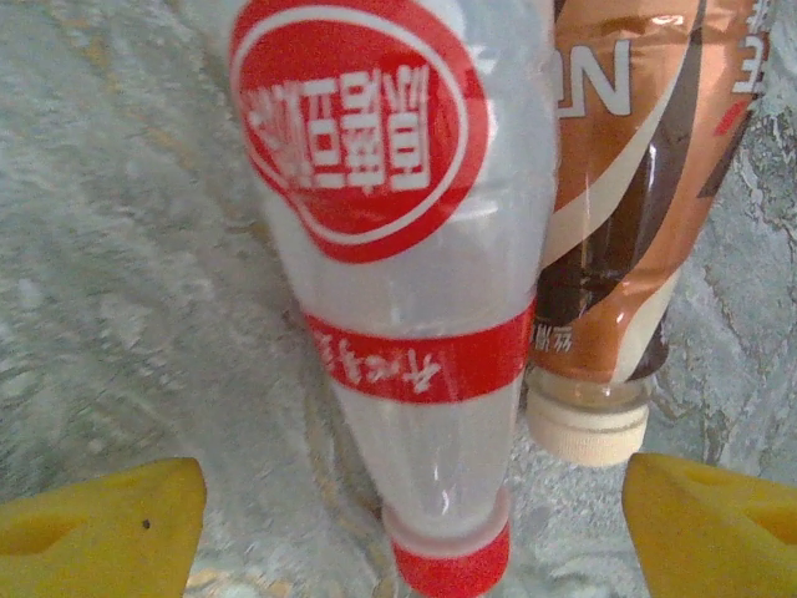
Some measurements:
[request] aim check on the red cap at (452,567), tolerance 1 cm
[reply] No
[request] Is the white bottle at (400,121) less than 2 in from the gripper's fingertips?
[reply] No
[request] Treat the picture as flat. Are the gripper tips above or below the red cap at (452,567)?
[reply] Above
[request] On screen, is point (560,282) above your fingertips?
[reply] Yes
